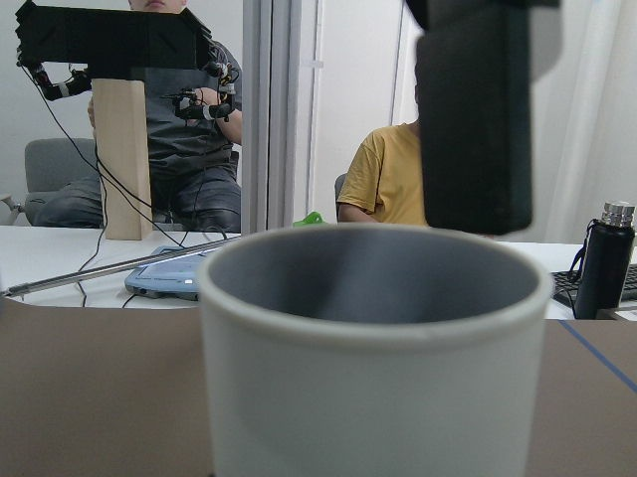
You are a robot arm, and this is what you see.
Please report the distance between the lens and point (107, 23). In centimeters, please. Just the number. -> 103.0
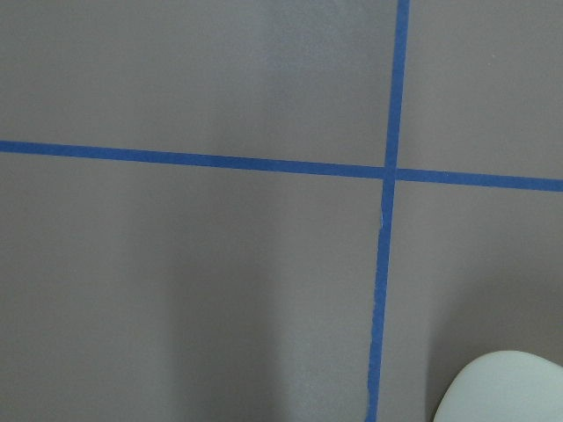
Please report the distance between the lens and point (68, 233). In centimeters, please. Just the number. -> 35.4
